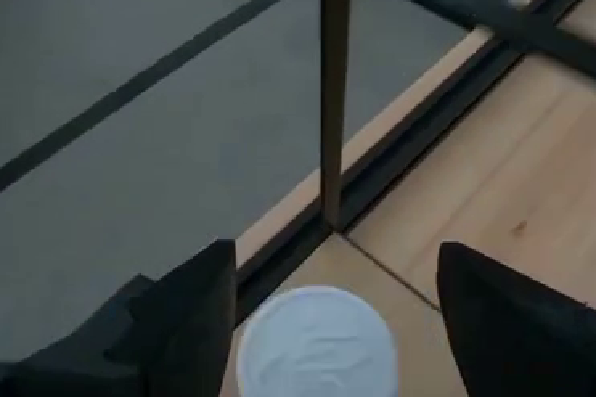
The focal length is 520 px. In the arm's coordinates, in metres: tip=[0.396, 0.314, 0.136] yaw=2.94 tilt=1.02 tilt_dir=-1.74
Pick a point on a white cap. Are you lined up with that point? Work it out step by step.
White cap: at (318, 362)
Going straight down, the gripper lands at: (346, 306)
Gap right in the image ≈ -0.007 m
Gap up in the image ≈ -0.013 m
Image right, in the arm's axes = (cos(yaw), sin(yaw)) = (cos(2.94), sin(2.94)) = (-0.980, 0.200)
Image up, in the arm's axes = (-sin(yaw), cos(yaw)) = (-0.200, -0.980)
Move = gap right · image right + gap up · image up = -0.007 · (-0.980, 0.200) + (-0.013) · (-0.200, -0.980) = (0.009, 0.011) m
Goal = tip + move = (0.396, 0.314) + (0.009, 0.011) = (0.405, 0.325) m
Length of the move = √(0.009² + 0.011²) = 0.014 m
Lined up (within 0.02 m)? 0.014 < 0.02, so yes
